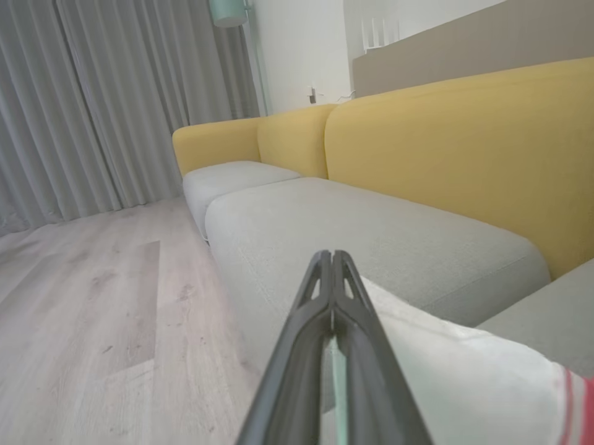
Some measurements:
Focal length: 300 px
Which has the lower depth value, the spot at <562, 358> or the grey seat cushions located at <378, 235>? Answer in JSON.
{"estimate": "spot at <562, 358>"}
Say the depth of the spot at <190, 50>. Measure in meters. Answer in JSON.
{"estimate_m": 3.041}
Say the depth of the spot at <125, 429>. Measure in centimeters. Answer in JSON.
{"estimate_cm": 70.9}
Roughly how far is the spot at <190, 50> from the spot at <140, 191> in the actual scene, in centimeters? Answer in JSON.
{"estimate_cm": 143.8}
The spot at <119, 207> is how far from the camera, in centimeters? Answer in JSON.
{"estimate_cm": 312.4}
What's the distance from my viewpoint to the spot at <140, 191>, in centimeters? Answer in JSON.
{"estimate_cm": 316.1}
